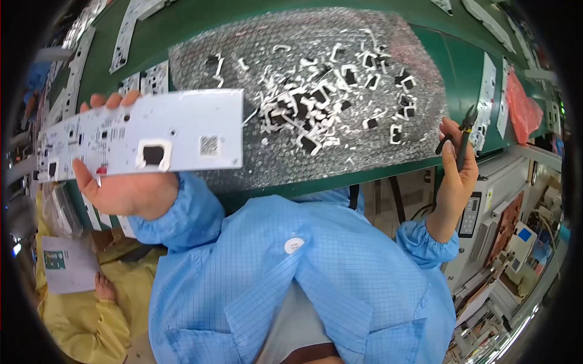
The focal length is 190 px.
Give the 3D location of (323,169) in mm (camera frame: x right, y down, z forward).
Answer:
(51, -20, 300)

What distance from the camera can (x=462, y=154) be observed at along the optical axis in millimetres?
167

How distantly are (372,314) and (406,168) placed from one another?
26.1 centimetres

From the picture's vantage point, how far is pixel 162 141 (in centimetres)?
13.2

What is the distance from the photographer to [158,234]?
14.9cm

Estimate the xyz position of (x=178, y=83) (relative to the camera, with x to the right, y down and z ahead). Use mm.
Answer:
(-190, -165, 241)

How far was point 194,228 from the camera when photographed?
20.1 cm

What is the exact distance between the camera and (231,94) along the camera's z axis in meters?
0.154

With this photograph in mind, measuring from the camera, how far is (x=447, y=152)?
0.183 meters

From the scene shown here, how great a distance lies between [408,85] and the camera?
25.0cm

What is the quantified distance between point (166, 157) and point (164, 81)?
0.229 meters

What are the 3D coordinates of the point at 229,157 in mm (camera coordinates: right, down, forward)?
(-53, -21, 154)

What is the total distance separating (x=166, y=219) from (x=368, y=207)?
3.255ft

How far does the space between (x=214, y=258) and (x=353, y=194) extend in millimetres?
310

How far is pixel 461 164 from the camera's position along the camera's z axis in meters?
0.170

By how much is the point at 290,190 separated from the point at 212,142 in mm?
186

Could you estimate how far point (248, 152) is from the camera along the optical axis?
0.293m
